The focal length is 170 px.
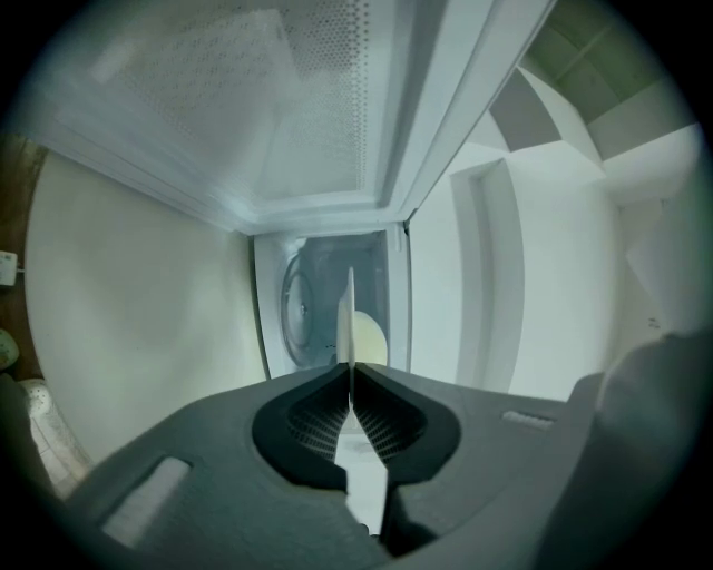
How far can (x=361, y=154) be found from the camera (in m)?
0.109

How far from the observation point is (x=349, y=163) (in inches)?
4.71

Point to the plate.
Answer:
(347, 317)

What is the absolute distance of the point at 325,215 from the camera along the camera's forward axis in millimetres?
194

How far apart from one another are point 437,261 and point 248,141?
62.1 centimetres

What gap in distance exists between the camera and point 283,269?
0.279 meters

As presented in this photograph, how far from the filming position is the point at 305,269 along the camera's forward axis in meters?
0.407

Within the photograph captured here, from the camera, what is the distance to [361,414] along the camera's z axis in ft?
0.312

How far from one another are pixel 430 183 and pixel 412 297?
0.156 meters

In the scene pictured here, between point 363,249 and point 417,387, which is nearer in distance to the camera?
point 417,387

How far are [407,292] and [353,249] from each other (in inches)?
11.00

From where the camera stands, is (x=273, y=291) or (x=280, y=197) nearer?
(x=280, y=197)

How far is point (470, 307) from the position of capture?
58.5cm

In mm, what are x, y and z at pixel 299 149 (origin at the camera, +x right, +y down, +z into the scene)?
(-42, -101, 104)

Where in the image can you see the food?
[370,340]

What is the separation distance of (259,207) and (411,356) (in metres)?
0.296

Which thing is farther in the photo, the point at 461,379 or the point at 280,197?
the point at 461,379

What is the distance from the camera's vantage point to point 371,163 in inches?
4.65

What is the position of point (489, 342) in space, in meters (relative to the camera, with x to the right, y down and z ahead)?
(0.584, 0.257, 0.591)
